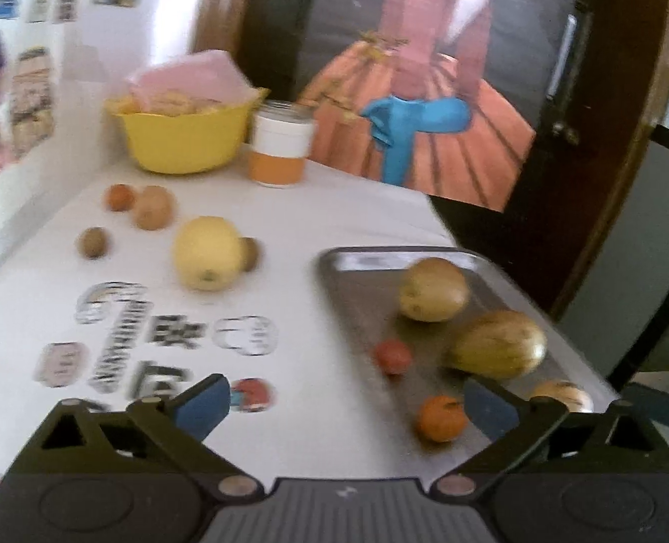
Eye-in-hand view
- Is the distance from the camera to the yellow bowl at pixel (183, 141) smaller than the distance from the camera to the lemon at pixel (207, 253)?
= No
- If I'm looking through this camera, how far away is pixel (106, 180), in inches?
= 16.0
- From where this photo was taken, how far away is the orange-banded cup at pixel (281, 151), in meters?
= 0.450
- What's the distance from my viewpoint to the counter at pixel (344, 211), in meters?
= 0.462
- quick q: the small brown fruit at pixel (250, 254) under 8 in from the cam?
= No
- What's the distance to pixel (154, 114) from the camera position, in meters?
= 0.359
